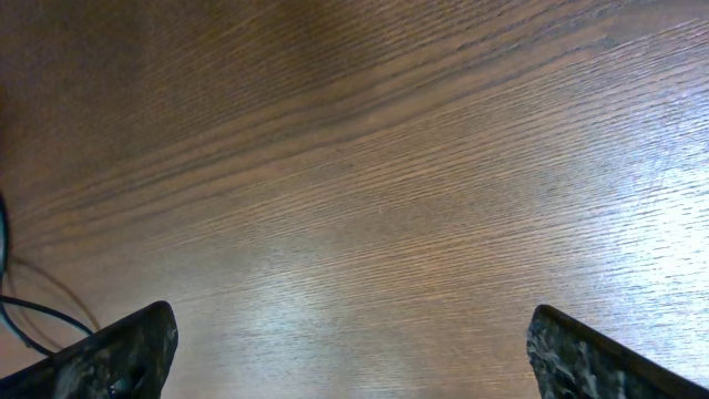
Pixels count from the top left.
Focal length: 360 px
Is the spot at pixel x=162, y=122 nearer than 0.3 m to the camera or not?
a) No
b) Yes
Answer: b
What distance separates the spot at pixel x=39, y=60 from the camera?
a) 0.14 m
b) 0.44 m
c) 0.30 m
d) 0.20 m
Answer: d
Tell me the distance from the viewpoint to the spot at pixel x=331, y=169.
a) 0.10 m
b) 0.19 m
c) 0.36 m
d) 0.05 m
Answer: b
